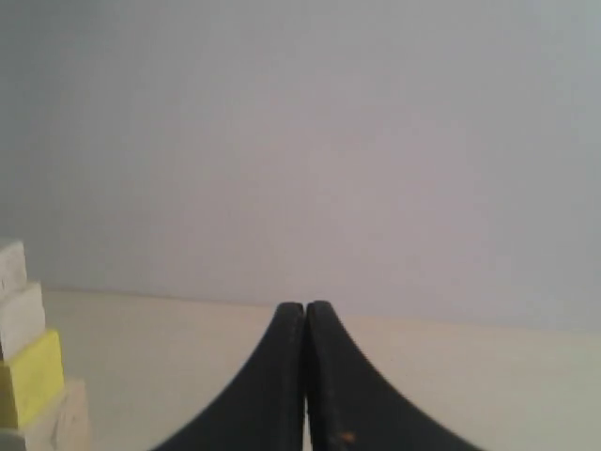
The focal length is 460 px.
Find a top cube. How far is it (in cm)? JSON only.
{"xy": [15, 272], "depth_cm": 37.4}
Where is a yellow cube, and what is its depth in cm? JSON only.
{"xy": [32, 378], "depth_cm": 38.2}
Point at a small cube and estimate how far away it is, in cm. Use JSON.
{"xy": [22, 309], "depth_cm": 37.6}
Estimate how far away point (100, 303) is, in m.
0.745
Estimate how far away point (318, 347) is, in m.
0.092
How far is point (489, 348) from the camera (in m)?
0.647
